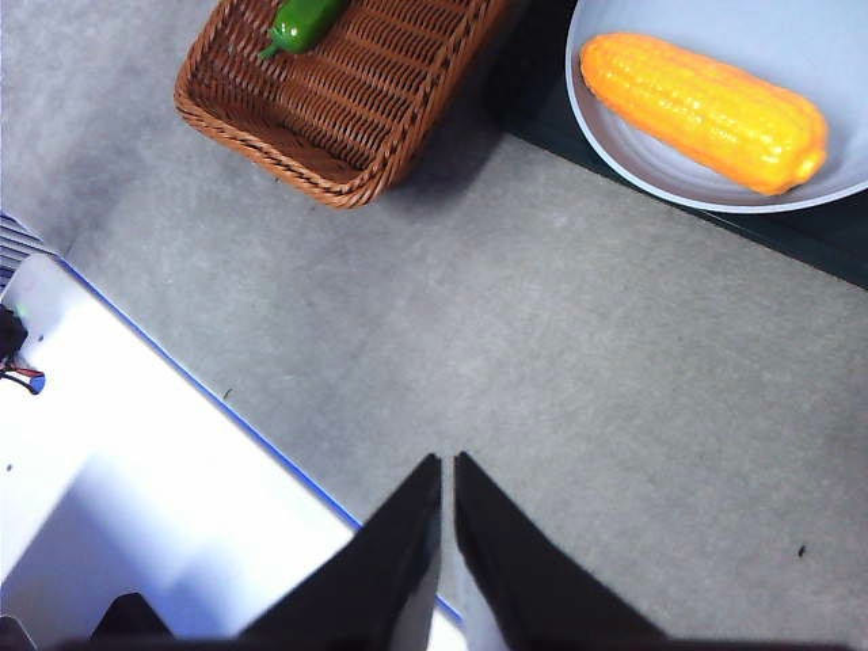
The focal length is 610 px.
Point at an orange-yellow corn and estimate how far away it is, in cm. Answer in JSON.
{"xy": [739, 125], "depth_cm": 28.2}
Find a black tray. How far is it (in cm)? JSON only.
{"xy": [525, 94], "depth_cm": 37.8}
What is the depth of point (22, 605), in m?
0.452
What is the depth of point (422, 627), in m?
0.092
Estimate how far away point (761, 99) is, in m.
0.280
